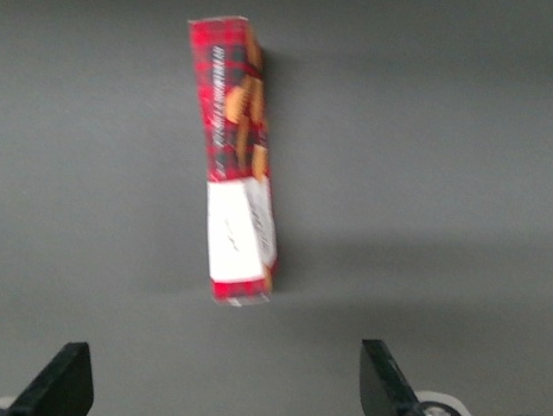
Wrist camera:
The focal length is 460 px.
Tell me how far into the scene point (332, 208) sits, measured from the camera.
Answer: 43.6 centimeters.
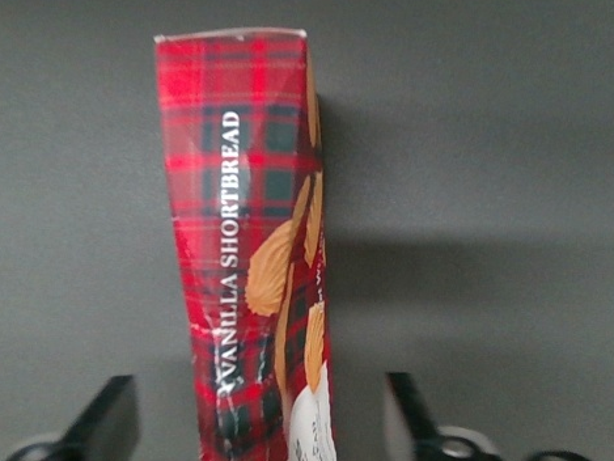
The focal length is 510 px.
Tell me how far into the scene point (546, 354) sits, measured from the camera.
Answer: 23.3 centimeters.
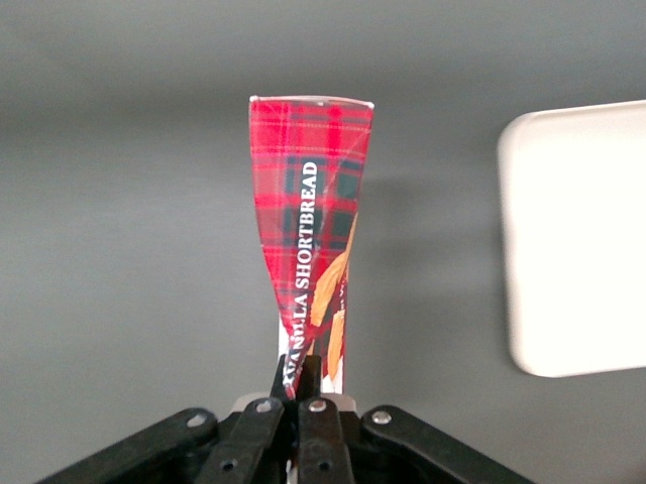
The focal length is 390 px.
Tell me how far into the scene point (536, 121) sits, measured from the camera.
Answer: 37.3 centimeters.
